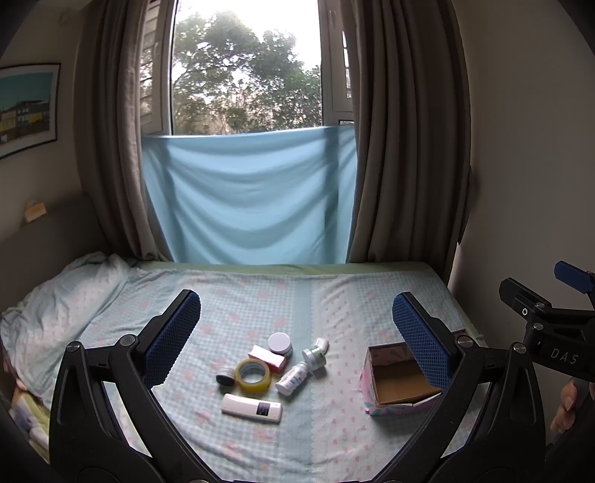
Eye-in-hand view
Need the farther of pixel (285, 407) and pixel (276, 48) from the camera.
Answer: pixel (276, 48)
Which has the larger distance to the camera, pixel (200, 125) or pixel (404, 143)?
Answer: pixel (200, 125)
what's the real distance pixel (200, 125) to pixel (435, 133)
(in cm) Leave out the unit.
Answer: 117.8
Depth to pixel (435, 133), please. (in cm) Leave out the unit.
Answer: 83.6
